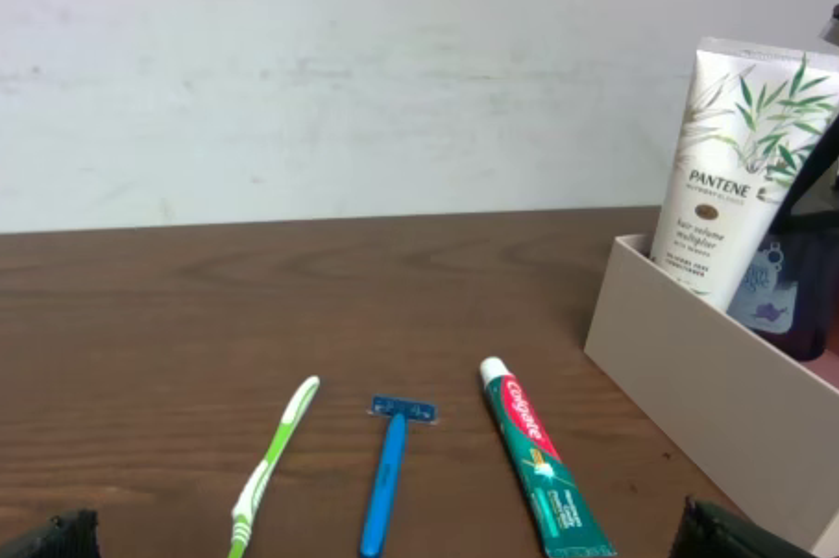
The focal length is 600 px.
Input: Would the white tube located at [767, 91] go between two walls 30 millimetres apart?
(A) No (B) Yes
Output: A
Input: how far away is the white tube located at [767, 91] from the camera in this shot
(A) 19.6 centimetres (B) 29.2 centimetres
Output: B
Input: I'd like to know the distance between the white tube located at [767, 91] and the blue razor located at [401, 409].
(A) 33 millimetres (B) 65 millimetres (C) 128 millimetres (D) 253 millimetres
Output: D
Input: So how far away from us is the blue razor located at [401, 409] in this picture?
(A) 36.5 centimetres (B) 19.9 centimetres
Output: A
